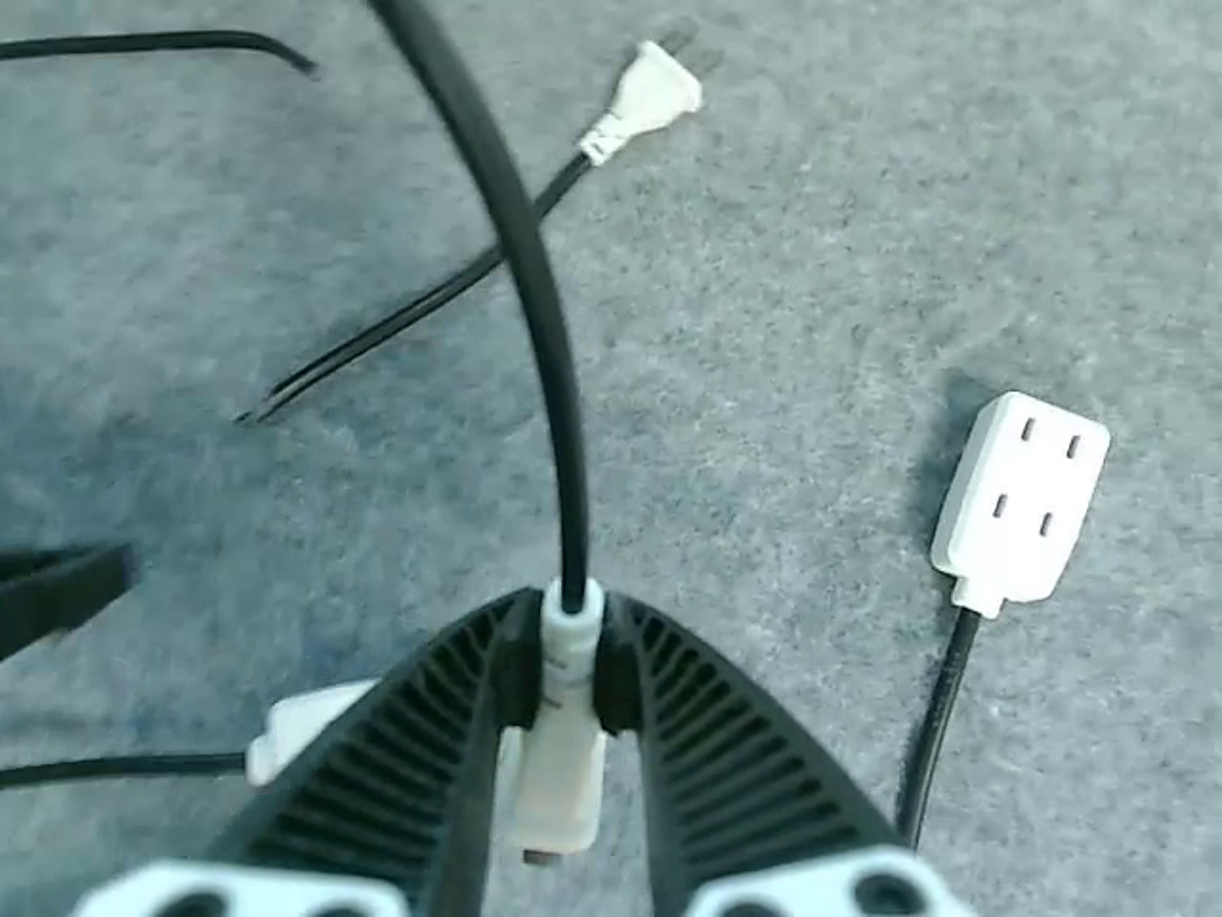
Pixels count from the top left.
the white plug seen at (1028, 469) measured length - 5.6 cm
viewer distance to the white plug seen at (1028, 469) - 21.8 cm
